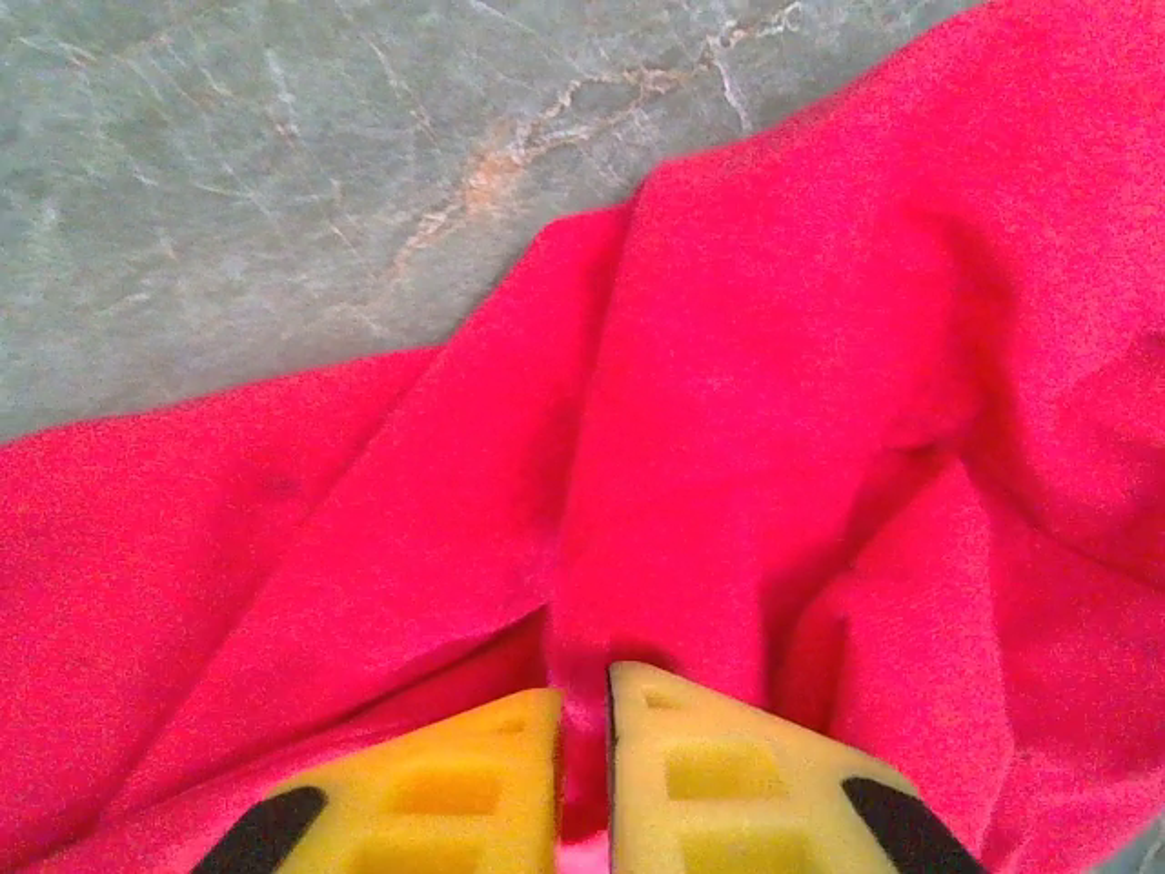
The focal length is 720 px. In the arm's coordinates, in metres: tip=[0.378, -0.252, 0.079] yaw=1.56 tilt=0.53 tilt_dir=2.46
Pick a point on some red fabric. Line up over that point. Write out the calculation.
Red fabric: at (798, 426)
Going straight down, the gripper lands at: (523, 634)
Error right in the picture ≈ 0.051 m
Error up in the picture ≈ 0.035 m
Picture right, in the arm's axes = (cos(yaw), sin(yaw)) = (cos(1.56), sin(1.56)) = (0.011, 1.000)
Picture up, in the arm's axes = (-sin(yaw), cos(yaw)) = (-1.000, 0.011)
Move = error right × picture right + error up × picture up = 0.051 × (0.011, 1.000) + 0.035 × (-1.000, 0.011) = (-0.034, 0.051) m
Goal = tip + move = (0.378, -0.252) + (-0.034, 0.051) = (0.344, -0.201) m
Distance to move = √((-0.034)² + 0.051²) = 0.061 m
Lined up before moving (within 0.02 m)? 0.061 ≥ 0.02, so no
